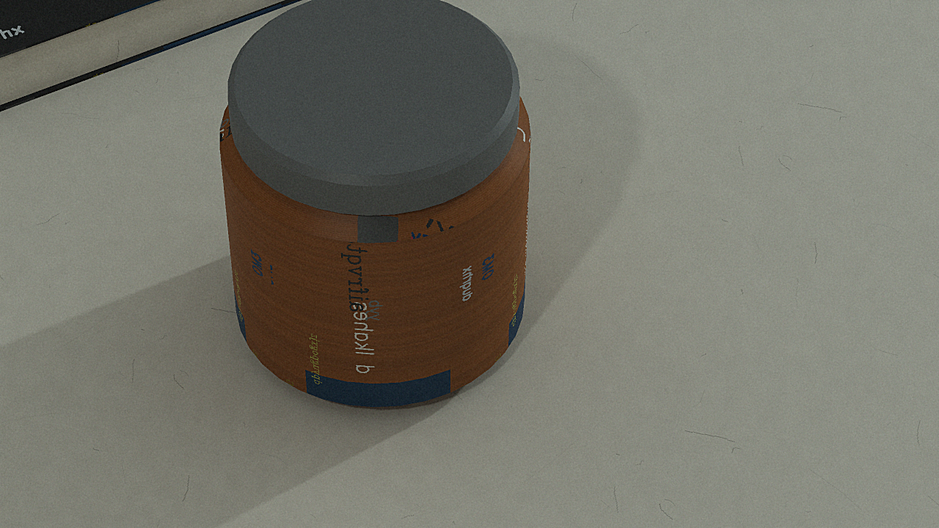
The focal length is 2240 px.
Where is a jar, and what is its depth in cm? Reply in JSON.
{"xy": [376, 198], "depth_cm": 59.5}
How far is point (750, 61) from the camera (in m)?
0.768
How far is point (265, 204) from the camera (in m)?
0.610
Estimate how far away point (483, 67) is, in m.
0.622
